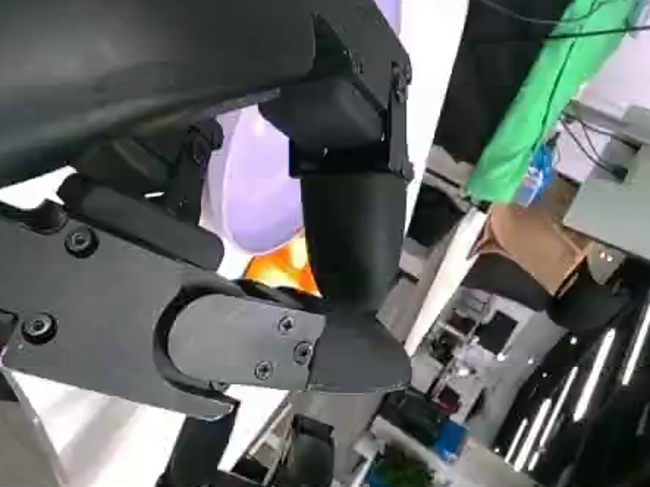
I want to know how far the bread seen at (286, 266) is from the plate seen at (245, 185). Reply in plain English. Measured point to point, the bread seen at (286, 266) and the plate seen at (245, 185) are 9 cm apart.
Nearer to camera: point (570, 430), or the plate seen at (245, 185)? Reply in plain English. Checking point (570, 430) against the plate seen at (245, 185), the one with less depth is the plate seen at (245, 185).
Work out how far the bread seen at (286, 266) is from the camera's viewpoint. Reply in plain English. In camera coordinates, the bread seen at (286, 266) has a depth of 45 cm.
Depth estimate for point (107, 448), please. Reply in plain English. From where the picture was taken, point (107, 448) is about 39 cm away.
How far away from the viewer does point (43, 424) sit? Reply in plain English. Point (43, 424) has a depth from the camera of 31 cm.
Estimate how far point (614, 225) lies from point (43, 424) in the physical scene. Reply in plain English. Point (614, 225) lies at a distance from point (43, 424) of about 125 cm.
Along the viewing direction, how far away is point (614, 225)? Reply in plain English. Point (614, 225) is at a depth of 127 cm.
Distance of point (379, 480) from camera < 900 cm? (yes/no) yes
